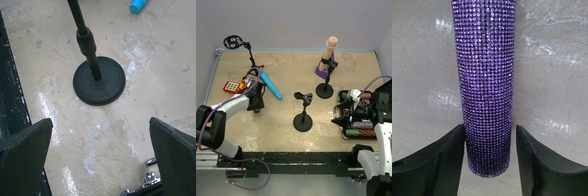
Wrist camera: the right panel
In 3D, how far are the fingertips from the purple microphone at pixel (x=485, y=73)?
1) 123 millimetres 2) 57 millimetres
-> 2
